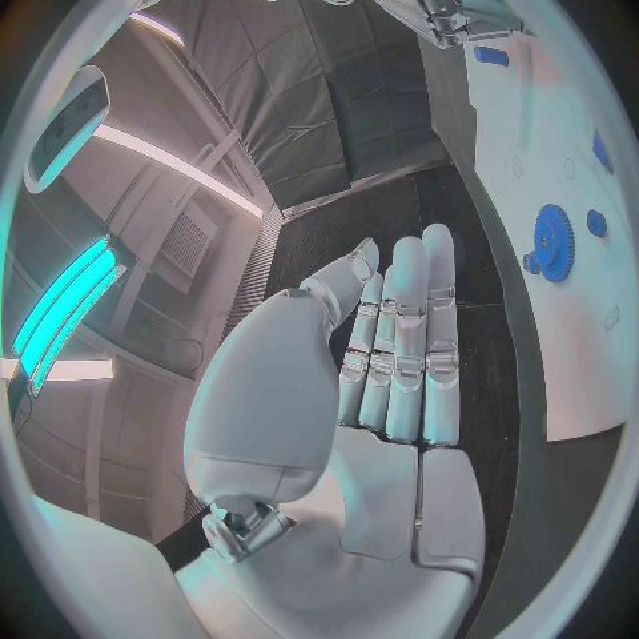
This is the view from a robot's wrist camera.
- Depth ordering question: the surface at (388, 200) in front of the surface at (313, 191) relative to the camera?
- yep
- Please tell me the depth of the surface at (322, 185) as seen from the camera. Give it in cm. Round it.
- 112 centimeters
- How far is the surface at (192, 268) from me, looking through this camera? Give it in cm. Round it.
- 169 centimeters
